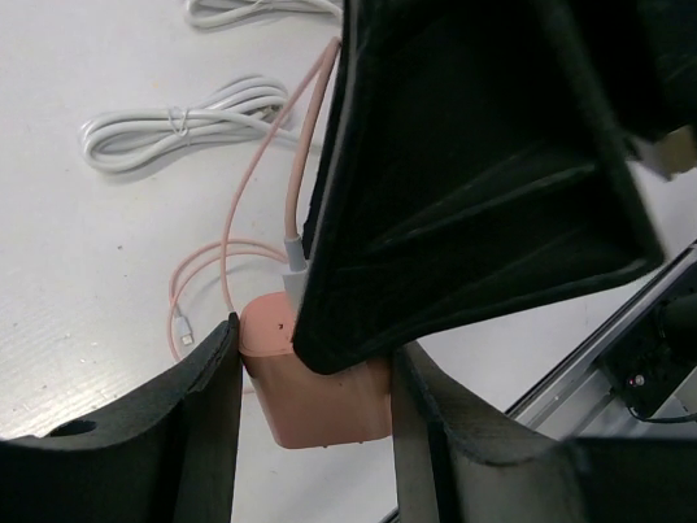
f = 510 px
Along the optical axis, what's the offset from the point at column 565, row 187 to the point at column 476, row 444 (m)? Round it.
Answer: Roughly -0.03 m.
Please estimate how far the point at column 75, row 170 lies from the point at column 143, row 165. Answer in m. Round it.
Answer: Roughly 0.05 m.
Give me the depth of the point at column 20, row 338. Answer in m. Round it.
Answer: Roughly 0.34 m.
